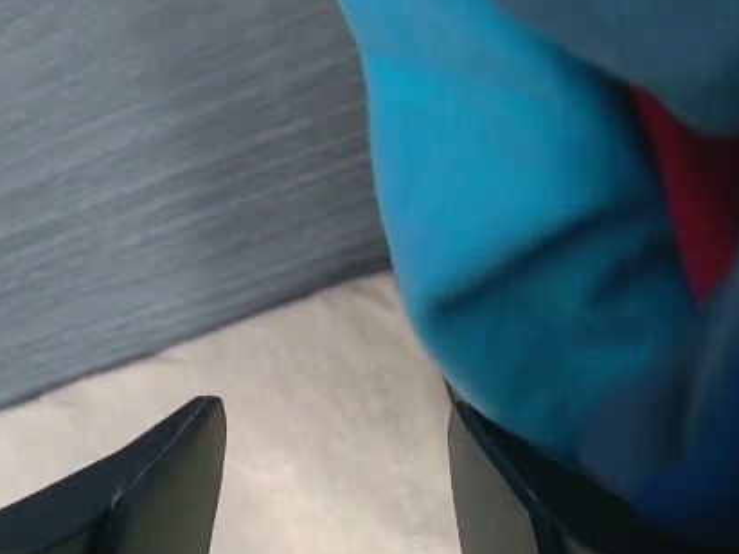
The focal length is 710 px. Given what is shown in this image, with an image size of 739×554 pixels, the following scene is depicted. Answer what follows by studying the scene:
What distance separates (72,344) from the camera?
204mm

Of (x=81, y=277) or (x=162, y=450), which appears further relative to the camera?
(x=81, y=277)

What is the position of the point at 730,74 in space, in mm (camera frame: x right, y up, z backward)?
(32, 18, -66)

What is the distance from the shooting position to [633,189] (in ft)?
0.308

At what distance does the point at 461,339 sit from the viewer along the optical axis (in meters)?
0.109

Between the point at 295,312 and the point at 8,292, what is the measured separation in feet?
0.278

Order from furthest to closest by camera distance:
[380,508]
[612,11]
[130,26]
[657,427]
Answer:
[380,508] → [130,26] → [657,427] → [612,11]

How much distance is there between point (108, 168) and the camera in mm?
194

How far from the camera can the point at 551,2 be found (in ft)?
0.237

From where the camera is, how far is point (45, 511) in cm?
8.0

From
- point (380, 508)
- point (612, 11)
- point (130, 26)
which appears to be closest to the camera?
point (612, 11)

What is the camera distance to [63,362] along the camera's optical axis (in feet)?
0.674

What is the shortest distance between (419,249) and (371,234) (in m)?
0.092

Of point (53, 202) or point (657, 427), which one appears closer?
point (657, 427)

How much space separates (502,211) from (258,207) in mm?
110

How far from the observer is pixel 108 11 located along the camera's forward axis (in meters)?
0.186

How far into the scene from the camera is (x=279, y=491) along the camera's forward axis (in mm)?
212

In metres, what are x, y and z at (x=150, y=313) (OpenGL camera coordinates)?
(-0.064, -0.011, -0.202)

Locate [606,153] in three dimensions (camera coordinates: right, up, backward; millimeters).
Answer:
(30, 16, -92)

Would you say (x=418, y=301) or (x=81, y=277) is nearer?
(x=418, y=301)

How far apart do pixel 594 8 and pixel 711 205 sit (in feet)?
0.105

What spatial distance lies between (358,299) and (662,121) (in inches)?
4.71

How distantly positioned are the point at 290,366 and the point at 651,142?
13.4cm
